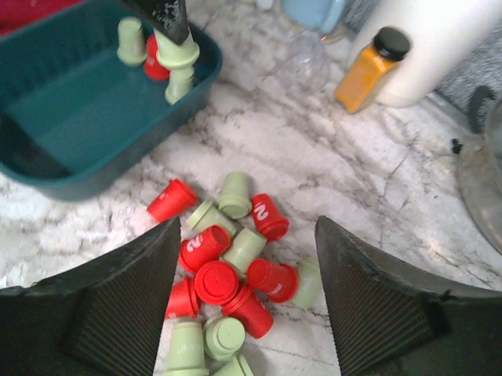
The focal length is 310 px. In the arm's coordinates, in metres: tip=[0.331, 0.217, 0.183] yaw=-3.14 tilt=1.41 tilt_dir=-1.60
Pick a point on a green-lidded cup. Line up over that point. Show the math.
Green-lidded cup: pixel (223, 332)
Spot straight below the gripper: (215, 285)
Error right in the picture ≈ 0.009 m
Error up in the picture ≈ -0.036 m
Picture right, in the arm's axes = (cos(yaw), sin(yaw)) = (cos(-3.14), sin(-3.14)) = (-1.000, -0.002)
Picture up, in the arm's axes = (-sin(yaw), cos(yaw)) = (0.002, -1.000)
Move = error right × picture right + error up × picture up = 0.009 × (-1.000, -0.002) + (-0.036) × (0.002, -1.000) = (-0.009, 0.036) m
New position = tip + move = (0.331, 0.217) + (-0.009, 0.036) = (0.322, 0.253) m
Length of the move = √((-0.009)² + 0.036²) = 0.037 m
Lined up before the move (within 0.02 m)? 0.037 ≥ 0.02, so no
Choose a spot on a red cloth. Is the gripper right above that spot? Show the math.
Red cloth: pixel (18, 13)
Spot straight below the gripper: (215, 285)
Error right in the picture ≈ -0.256 m
Error up in the picture ≈ 0.307 m
Picture right, in the arm's axes = (cos(yaw), sin(yaw)) = (cos(-3.14), sin(-3.14)) = (-1.000, -0.002)
Picture up, in the arm's axes = (-sin(yaw), cos(yaw)) = (0.002, -1.000)
Move = error right × picture right + error up × picture up = -0.256 × (-1.000, -0.002) + 0.307 × (0.002, -1.000) = (0.257, -0.306) m
New position = tip + move = (0.331, 0.217) + (0.257, -0.306) = (0.588, -0.089) m
Length of the move = √(0.257² + (-0.306)²) = 0.400 m
Lined up (within 0.02 m)? 0.400 ≥ 0.02, so no
